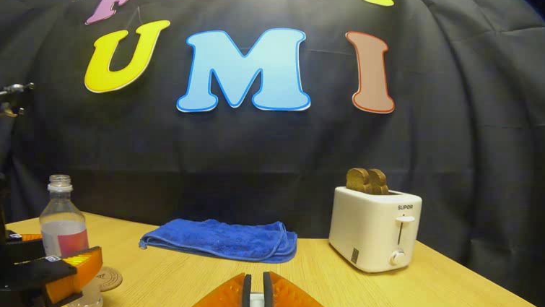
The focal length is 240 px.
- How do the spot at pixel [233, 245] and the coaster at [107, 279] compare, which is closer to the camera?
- The coaster at [107, 279].
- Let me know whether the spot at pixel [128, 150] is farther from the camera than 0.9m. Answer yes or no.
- No.
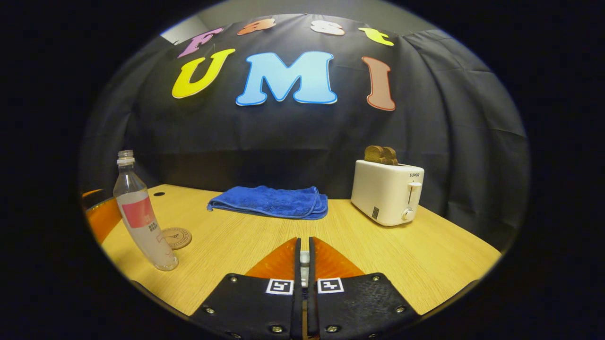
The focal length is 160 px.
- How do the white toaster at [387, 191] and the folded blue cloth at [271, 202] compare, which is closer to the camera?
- The white toaster.
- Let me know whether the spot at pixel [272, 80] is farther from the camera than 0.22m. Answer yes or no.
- Yes.
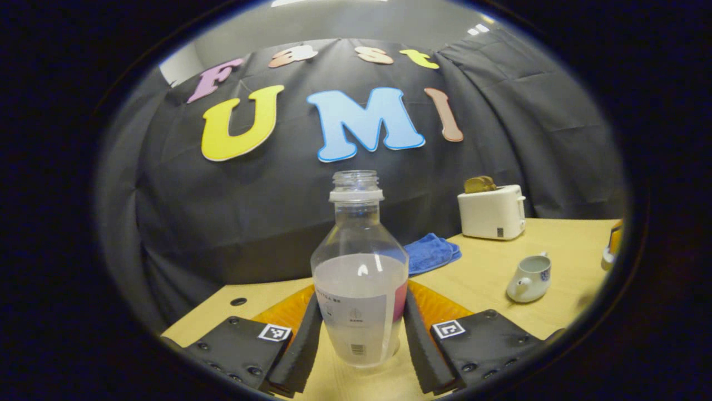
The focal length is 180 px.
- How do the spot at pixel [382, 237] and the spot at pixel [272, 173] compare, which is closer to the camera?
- The spot at pixel [382, 237].
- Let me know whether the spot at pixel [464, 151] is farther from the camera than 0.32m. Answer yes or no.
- Yes.
